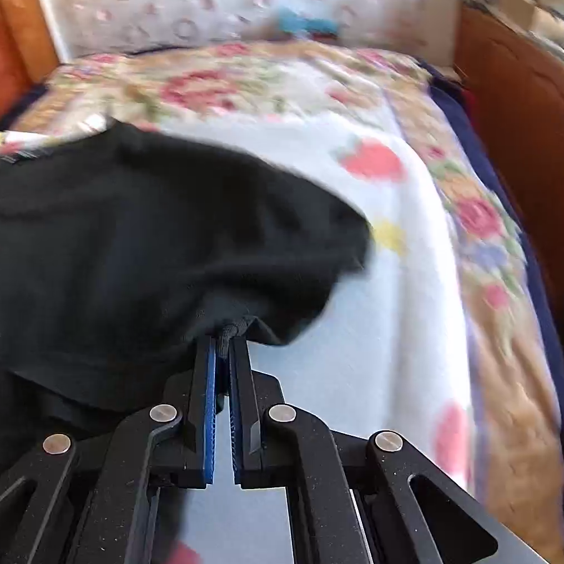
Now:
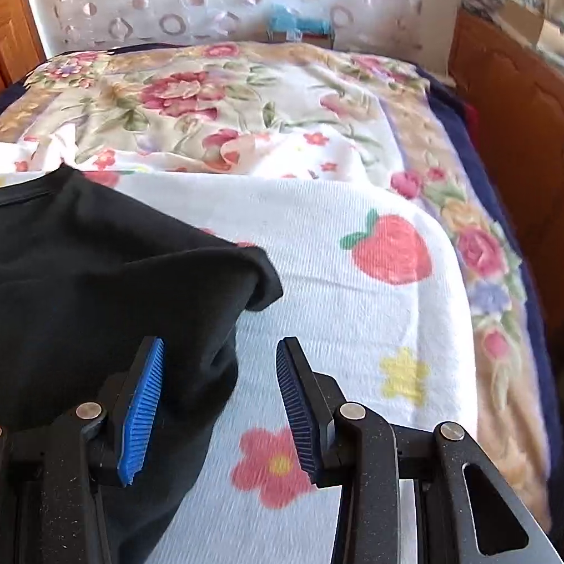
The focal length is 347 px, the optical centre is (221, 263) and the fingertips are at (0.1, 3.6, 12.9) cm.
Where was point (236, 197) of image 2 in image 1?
[251, 134]
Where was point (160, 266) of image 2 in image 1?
[207, 187]
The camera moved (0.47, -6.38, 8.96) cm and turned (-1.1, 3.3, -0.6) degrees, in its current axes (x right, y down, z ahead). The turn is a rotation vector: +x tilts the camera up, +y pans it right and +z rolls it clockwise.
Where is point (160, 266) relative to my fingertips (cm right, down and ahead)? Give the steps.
Same point in image 1: (207, 187)
Lens distortion: small
With the camera's turn undone = (207, 187) rotated by (1.1, -3.3, 0.6) degrees = (188, 179)
Disparity in y = 179 − 266 = -87 px
Pixels from centre = 179 − 263 = -84 px
Depth = (focal length × move down − pixels from centre × move ahead) ÷ disparity = (347 × (-6.38) − (-84) × 8.96) ÷ (-87) = (-2213.86 − (-752.64)) ÷ (-87) = -1461.22 ÷ (-87) = 16.8 cm
Right of the camera = (x − centre x) × depth ÷ focal length = (160 − 221) × 16.8 ÷ 347 = -3.0 cm
Down from the camera = (y − centre y) × depth ÷ focal length = (266 − 263) × 16.8 ÷ 347 = 0.1 cm
From the fingertips = (right, down, depth) − fingertips = (-3.0, 0.1, 16.8) − (0.1, 3.6, 12.9) = (-3.1, -3.5, 3.9) cm
Between the fingers? no
